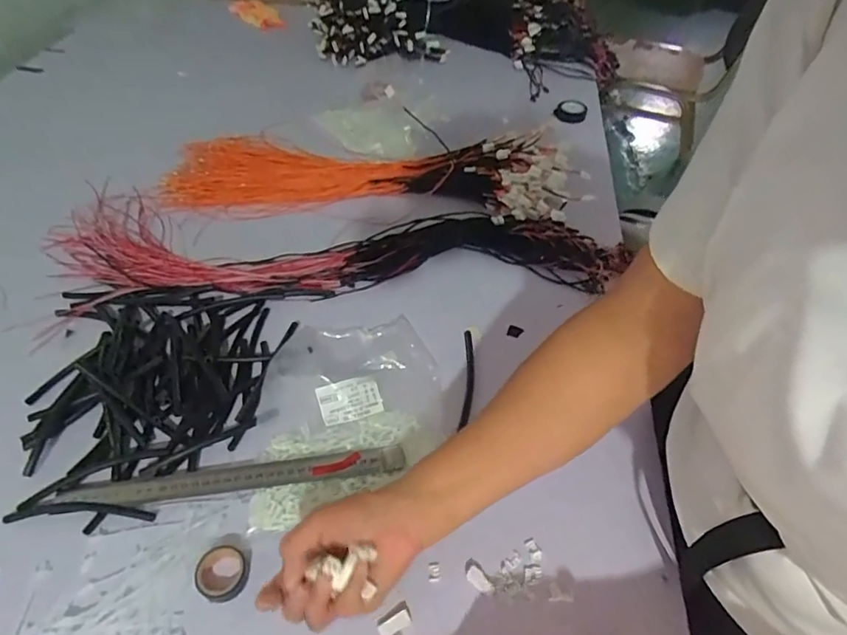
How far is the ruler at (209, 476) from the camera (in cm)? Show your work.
Edges: (54, 502), (404, 456)
True size ≈ 33.9 cm
Size in pixels = √((404 − 54)² + (502 − 456)²) = 353 px
Focal length ≈ 510 px
Depth = focal length × true size ÷ size in pixels = 510 × 33.9 ÷ 353 = 49.0 cm
